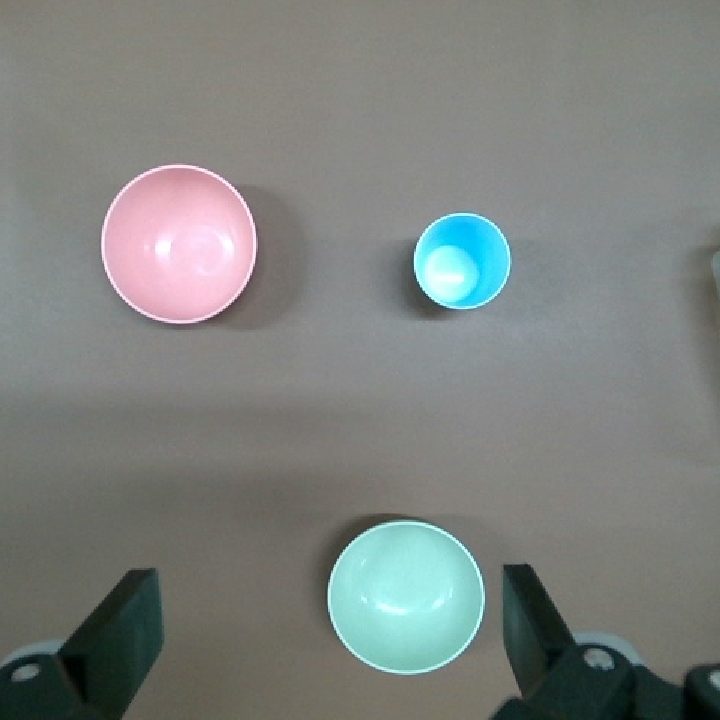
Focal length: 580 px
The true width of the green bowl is 13 centimetres.
